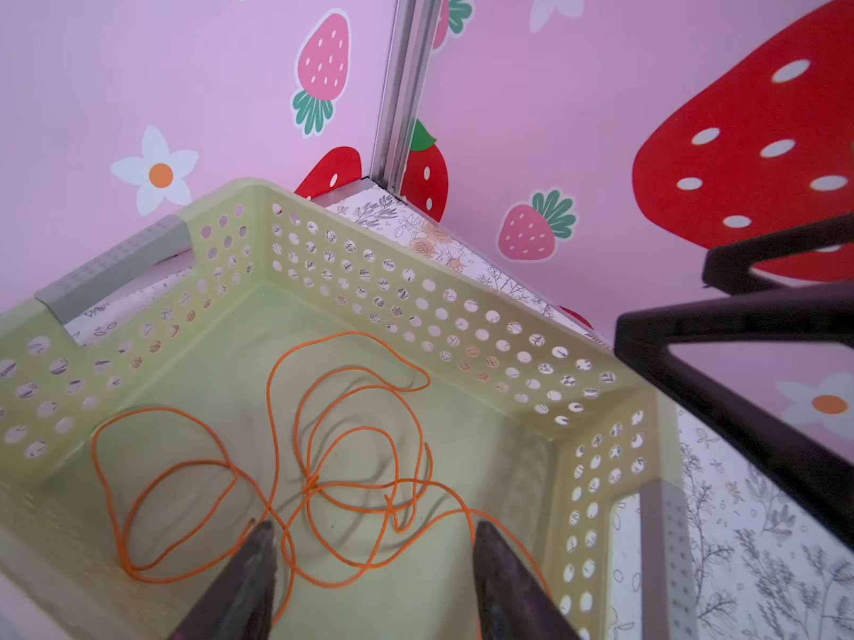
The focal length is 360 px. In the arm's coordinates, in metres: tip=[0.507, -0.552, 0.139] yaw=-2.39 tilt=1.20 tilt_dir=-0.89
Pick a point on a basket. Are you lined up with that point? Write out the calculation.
Basket: pixel (550, 432)
Spot straight below the gripper: (335, 607)
Gap right in the picture ≈ 0.146 m
Gap up in the picture ≈ 0.095 m
Picture right, in the arm's axes = (cos(yaw), sin(yaw)) = (cos(-2.39), sin(-2.39)) = (-0.731, -0.683)
Picture up, in the arm's axes = (-sin(yaw), cos(yaw)) = (0.683, -0.731)
Move = gap right × picture right + gap up × picture up = 0.146 × (-0.731, -0.683) + 0.095 × (0.683, -0.731) = (-0.042, -0.169) m
New position = tip + move = (0.507, -0.552) + (-0.042, -0.169) = (0.465, -0.721) m
Distance to move = √((-0.042)² + (-0.169)²) = 0.174 m
Lined up (within 0.02 m)? 0.174 ≥ 0.02, so no
